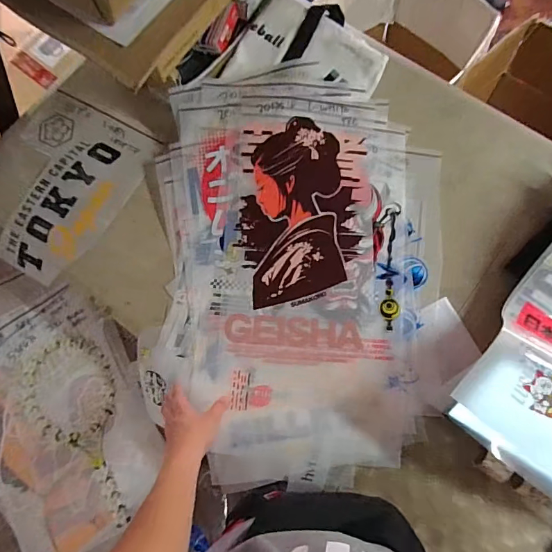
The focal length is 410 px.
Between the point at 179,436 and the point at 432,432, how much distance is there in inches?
15.37

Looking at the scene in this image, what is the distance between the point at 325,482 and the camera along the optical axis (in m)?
0.625

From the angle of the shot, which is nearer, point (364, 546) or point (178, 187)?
point (364, 546)

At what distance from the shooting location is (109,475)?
0.751m

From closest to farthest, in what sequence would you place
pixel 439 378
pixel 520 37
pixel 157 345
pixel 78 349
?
pixel 439 378 < pixel 157 345 < pixel 78 349 < pixel 520 37

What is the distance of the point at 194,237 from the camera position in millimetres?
750

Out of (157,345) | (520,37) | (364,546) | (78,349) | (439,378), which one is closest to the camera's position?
(364,546)

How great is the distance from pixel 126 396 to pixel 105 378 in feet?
0.190

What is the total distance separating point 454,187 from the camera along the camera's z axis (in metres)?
0.740

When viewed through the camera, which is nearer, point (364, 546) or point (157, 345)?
point (364, 546)

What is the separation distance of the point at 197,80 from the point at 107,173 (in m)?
0.246

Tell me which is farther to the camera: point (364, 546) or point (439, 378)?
point (439, 378)

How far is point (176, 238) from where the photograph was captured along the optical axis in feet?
2.476

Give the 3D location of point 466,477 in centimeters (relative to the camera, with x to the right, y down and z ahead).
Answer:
(30.1, 31.7, 61.0)

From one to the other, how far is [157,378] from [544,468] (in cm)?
60.6

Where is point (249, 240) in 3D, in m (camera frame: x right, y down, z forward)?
(-0.047, -0.063, 0.745)

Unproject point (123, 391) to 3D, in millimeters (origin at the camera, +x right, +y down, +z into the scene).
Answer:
(-295, 225, 794)

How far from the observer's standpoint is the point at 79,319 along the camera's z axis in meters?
0.845

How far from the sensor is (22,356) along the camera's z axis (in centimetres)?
83.8

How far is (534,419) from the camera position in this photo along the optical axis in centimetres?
50.1

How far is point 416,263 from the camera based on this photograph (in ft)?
2.320

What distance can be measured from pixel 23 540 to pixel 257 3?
1093 millimetres

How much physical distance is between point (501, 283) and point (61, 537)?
2.964ft
